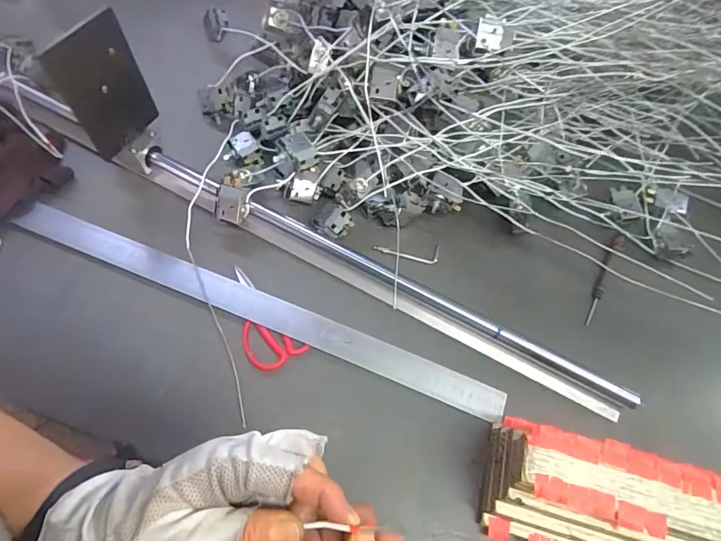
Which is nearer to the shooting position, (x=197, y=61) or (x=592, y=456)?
(x=592, y=456)

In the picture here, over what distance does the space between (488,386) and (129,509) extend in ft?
1.271

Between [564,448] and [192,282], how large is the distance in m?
0.427

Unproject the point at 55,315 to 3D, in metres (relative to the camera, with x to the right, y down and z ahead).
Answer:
(-0.361, 0.053, 0.522)

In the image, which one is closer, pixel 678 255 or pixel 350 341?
pixel 350 341

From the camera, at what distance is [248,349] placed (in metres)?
0.501

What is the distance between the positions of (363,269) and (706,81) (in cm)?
50.5

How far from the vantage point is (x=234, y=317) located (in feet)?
1.691

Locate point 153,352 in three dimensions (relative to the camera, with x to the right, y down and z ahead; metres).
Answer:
(-0.236, 0.094, 0.504)

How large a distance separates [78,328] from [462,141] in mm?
511

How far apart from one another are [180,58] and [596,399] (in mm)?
823

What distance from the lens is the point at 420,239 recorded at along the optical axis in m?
0.592

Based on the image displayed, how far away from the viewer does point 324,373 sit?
19.55 inches

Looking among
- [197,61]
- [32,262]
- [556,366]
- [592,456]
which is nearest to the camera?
[592,456]

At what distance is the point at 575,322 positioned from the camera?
1.788ft

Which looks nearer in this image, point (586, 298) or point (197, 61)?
point (586, 298)

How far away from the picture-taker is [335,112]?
0.564 metres

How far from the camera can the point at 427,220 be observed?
604mm

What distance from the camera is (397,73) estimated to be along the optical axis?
0.529m

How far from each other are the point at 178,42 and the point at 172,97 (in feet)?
0.384

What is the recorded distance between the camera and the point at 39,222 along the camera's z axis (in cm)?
56.1

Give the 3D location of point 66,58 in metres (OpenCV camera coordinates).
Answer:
(-0.313, -0.226, 0.470)

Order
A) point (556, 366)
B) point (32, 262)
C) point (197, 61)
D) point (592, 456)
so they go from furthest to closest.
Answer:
point (197, 61) → point (32, 262) → point (556, 366) → point (592, 456)
